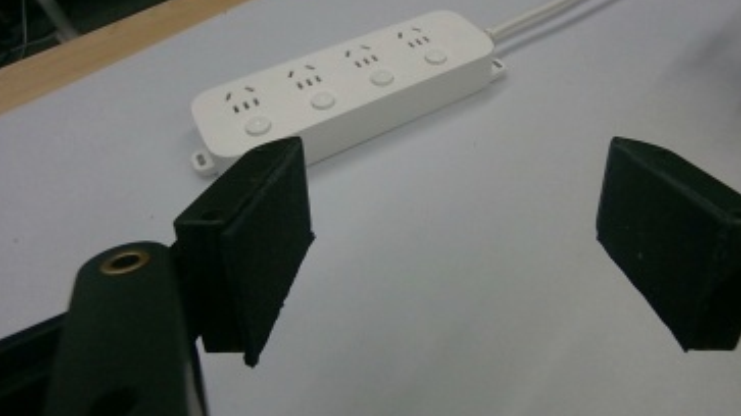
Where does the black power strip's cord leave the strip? The power strip is white, not black, and its cord leaves from the end at the upper right.
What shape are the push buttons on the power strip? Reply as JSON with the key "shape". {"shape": "round"}
how long is the strip @ (343, 92)
Answer in m. A rough figure will do. Format: JSON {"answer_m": 0.20}
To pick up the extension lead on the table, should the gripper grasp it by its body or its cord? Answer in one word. Body
